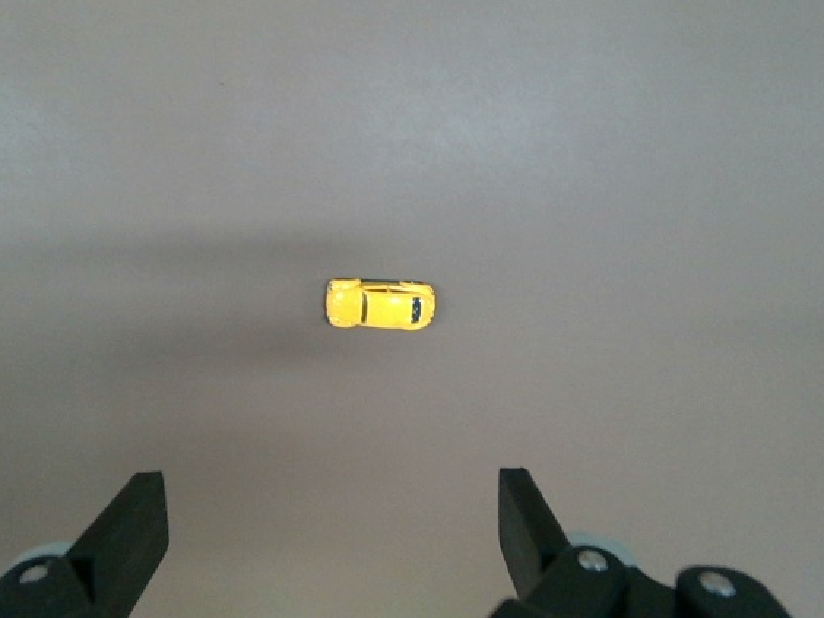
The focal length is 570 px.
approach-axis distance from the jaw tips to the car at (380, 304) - 38 cm
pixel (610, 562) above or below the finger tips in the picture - Below
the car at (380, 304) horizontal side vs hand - Right
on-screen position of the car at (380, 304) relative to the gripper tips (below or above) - Above
